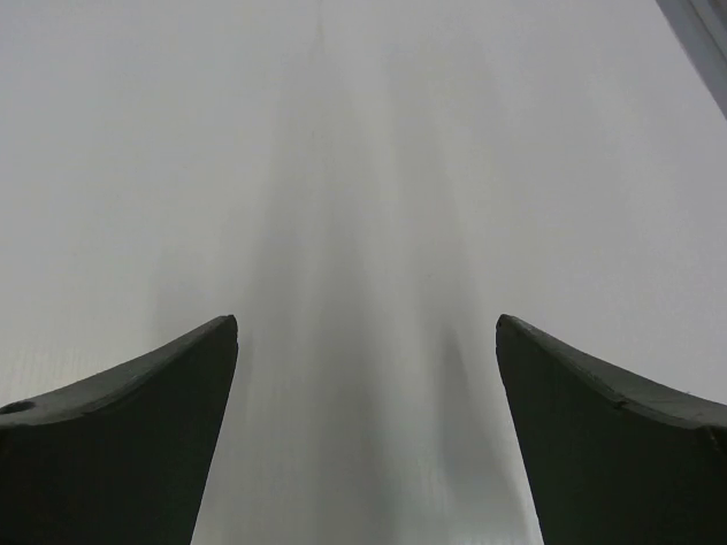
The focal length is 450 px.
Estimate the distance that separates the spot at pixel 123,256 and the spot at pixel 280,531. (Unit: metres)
0.154 metres.
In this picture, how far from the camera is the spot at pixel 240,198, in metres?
0.242 metres.
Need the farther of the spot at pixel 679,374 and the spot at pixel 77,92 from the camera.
The spot at pixel 77,92.
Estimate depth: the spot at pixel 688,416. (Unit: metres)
0.067 metres.
